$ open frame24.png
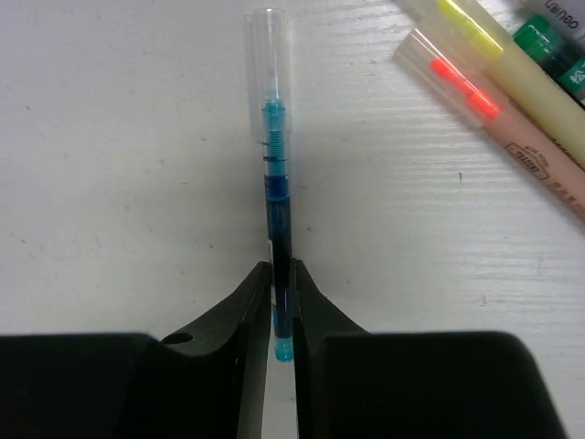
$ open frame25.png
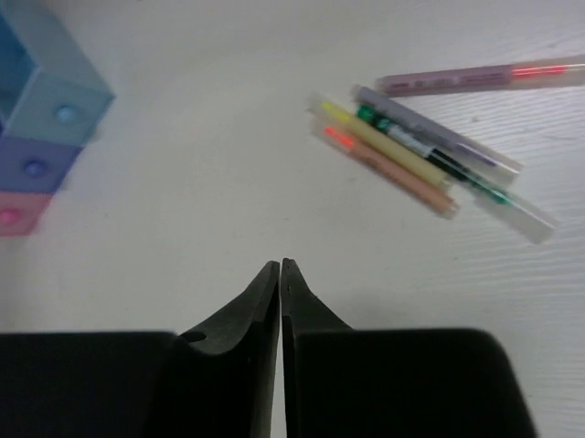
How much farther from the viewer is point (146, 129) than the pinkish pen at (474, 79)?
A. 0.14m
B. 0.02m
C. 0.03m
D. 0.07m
A

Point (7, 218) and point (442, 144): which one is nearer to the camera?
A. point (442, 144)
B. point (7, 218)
A

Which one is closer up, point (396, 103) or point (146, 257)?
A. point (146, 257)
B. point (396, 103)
B

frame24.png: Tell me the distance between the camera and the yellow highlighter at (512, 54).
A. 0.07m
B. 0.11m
B

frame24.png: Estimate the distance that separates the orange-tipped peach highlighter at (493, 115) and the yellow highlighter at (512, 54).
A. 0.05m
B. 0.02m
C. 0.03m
B

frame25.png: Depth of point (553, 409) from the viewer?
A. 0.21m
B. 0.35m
A

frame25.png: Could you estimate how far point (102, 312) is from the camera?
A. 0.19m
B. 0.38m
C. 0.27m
B

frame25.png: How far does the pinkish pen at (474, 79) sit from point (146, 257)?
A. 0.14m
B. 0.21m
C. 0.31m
C

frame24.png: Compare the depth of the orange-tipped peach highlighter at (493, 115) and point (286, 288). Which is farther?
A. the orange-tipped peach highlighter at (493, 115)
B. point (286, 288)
B

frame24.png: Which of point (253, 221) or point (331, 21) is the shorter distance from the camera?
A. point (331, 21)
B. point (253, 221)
A

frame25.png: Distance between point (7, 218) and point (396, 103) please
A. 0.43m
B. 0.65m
A

